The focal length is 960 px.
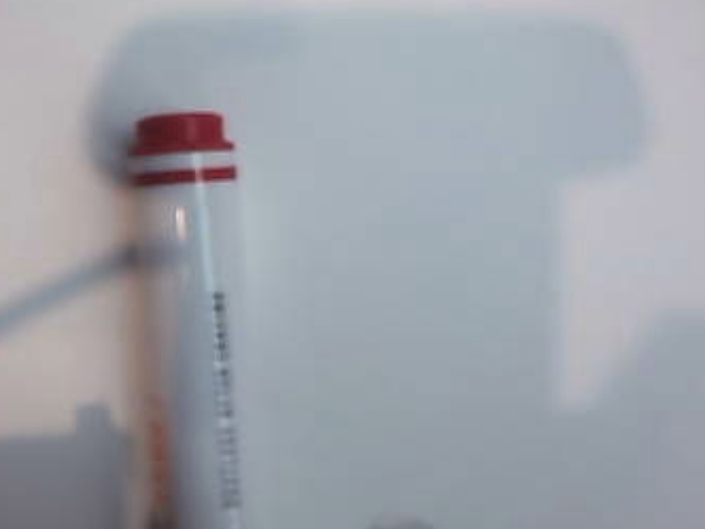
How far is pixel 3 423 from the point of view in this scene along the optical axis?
14.8 cm

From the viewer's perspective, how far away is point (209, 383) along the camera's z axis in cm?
14.4

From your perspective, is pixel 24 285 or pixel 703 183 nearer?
pixel 24 285

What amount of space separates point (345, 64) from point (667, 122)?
5.6 cm

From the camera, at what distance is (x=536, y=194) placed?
0.537ft

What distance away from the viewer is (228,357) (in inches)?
5.77

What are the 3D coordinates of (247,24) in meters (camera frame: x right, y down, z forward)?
(-0.017, -0.038, 0.151)

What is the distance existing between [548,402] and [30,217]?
0.09m

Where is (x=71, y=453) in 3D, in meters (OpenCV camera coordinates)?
(-0.044, 0.029, 0.150)

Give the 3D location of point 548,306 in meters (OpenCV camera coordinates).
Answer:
(0.032, 0.007, 0.166)

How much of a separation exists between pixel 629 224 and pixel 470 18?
0.04 m

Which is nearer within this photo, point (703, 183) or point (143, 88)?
point (143, 88)

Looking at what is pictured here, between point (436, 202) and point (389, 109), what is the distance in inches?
0.68

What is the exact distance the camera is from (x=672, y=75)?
6.58 inches

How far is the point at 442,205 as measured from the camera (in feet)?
0.53

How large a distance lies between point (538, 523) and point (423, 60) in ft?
0.26

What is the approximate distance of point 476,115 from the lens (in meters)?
0.16

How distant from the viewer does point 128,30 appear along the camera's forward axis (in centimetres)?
14.7

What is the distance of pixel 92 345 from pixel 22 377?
0.038 ft

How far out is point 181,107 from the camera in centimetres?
15.0

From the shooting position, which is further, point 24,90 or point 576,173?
point 576,173
